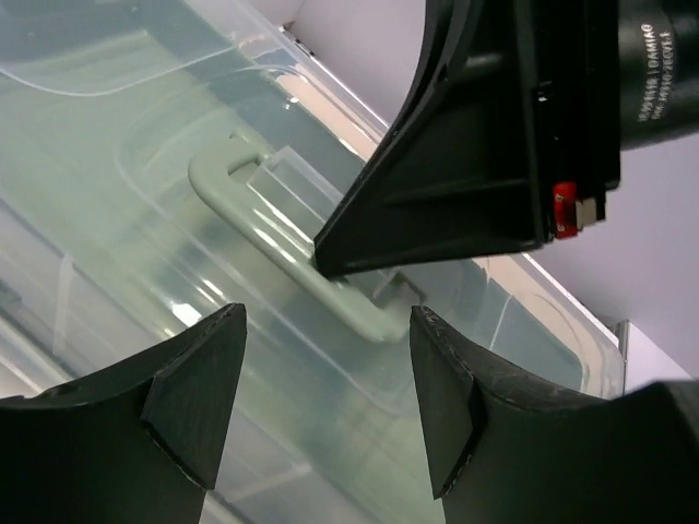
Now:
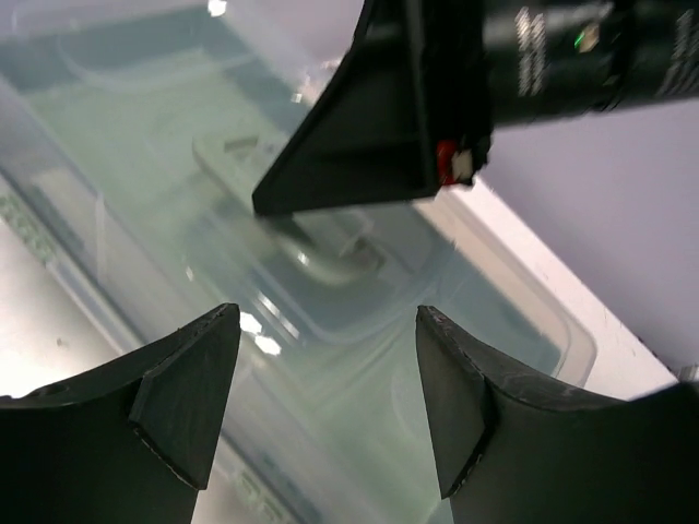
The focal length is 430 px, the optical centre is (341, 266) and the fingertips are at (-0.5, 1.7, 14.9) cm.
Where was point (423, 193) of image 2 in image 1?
[528, 246]
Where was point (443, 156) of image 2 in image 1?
[561, 202]
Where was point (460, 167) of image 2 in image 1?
[583, 214]
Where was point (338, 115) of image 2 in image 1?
[415, 156]
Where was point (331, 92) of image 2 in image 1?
[414, 132]
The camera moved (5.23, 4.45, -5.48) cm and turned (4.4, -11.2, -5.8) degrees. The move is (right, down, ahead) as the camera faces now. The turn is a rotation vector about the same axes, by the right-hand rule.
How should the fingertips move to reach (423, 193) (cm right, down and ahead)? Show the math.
Match in image 1: (528, 246)
Lens distortion: small
With the camera's turn undone = (528, 246) rotated by (-4.4, 11.2, 5.8) degrees = (638, 305)
Shift in x = 638 - 423 = 215 px
Pixels from centre = 638 - 341 = 297 px
Depth = (focal length * move right - pixels from centre * move ahead) / shift = (430 * 5.23 - 297 * (-5.48)) / 215 = (2248.9 - (-1627.56)) / 215 = 3876.46 / 215 = 18.0 cm
Right of the camera = (x - centre x) * depth / focal length = (423 - 341) * 18.0 / 430 = 3.4 cm
Down from the camera = (y - centre y) * depth / focal length = (193 - 266) * 18.0 / 430 = -3.1 cm
From the fingertips = (right, down, depth) - fingertips = (3.4, -3.1, 18.0) - (-0.5, 1.7, 14.9) = (3.9, -4.8, 3.1) cm
Would the fingertips close on that exact spot? no
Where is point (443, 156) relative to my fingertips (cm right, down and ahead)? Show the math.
Match in image 1: (561, 202)
Lens distortion: small
With the camera's turn undone = (561, 202) rotated by (-4.4, 11.2, 5.8) degrees = (683, 259)
Shift in x = 683 - 443 = 240 px
Pixels from centre = 683 - 341 = 342 px
Depth = (focal length * move right - pixels from centre * move ahead) / shift = (430 * 5.23 - 342 * (-5.48)) / 240 = (2248.9 - (-1874.16)) / 240 = 4123.06 / 240 = 17.2 cm
Right of the camera = (x - centre x) * depth / focal length = (443 - 341) * 17.2 / 430 = 4.1 cm
Down from the camera = (y - centre y) * depth / focal length = (156 - 266) * 17.2 / 430 = -4.4 cm
From the fingertips = (right, down, depth) - fingertips = (4.1, -4.4, 17.2) - (-0.5, 1.7, 14.9) = (4.6, -6.1, 2.3) cm
Would the fingertips close on that exact spot? no
